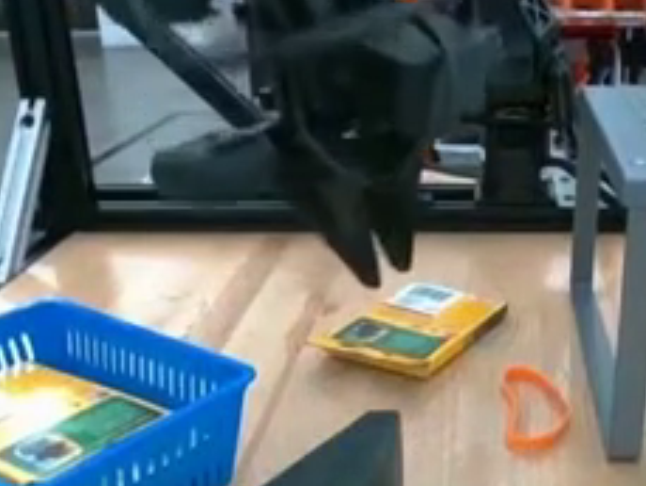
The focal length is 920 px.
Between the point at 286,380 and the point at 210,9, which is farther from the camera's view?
the point at 286,380

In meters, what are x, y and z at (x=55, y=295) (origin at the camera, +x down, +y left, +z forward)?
(0.037, 0.179, 0.656)

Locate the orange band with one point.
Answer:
(531, 411)

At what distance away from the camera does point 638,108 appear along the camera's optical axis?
0.476 meters

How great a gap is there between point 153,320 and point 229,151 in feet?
0.803

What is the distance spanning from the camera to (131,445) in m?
0.355

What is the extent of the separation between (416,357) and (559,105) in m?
0.277

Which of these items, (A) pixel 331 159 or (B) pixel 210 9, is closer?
(B) pixel 210 9

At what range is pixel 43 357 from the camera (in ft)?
1.591

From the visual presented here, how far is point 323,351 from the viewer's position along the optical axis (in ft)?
1.753

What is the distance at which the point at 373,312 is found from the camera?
551mm

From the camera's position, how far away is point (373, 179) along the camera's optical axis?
16.98 inches

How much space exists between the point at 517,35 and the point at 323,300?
23.1cm

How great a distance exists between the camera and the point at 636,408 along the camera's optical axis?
1.285ft

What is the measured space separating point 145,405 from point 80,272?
28.5 centimetres

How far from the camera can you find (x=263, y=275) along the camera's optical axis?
0.664 meters

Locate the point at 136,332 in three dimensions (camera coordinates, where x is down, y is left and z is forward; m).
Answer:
(0.042, 0.084, 0.439)

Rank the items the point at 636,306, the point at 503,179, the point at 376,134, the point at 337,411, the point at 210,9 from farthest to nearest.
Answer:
1. the point at 503,179
2. the point at 337,411
3. the point at 376,134
4. the point at 636,306
5. the point at 210,9
